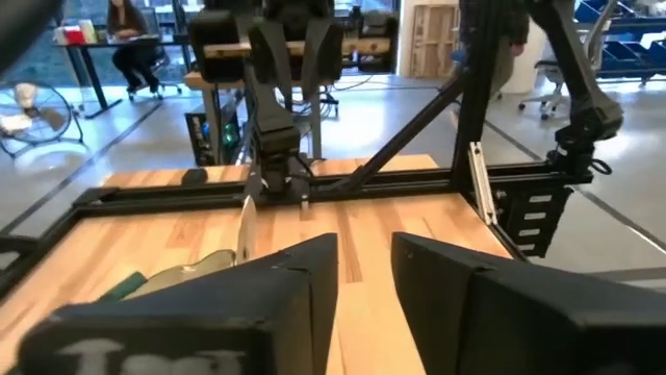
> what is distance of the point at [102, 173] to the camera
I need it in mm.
2665
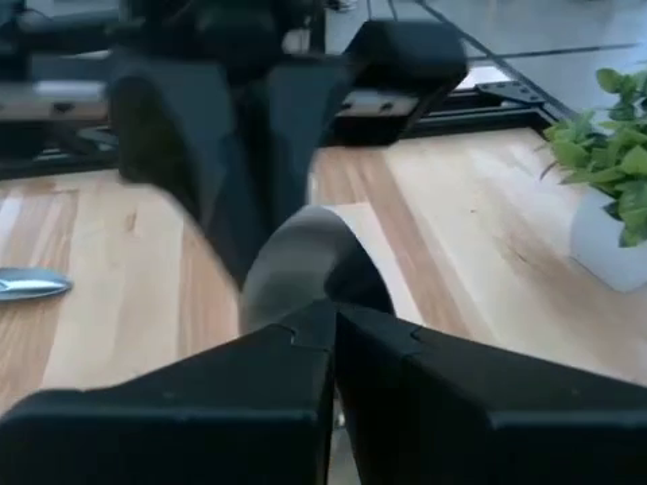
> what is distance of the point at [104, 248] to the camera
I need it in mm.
365
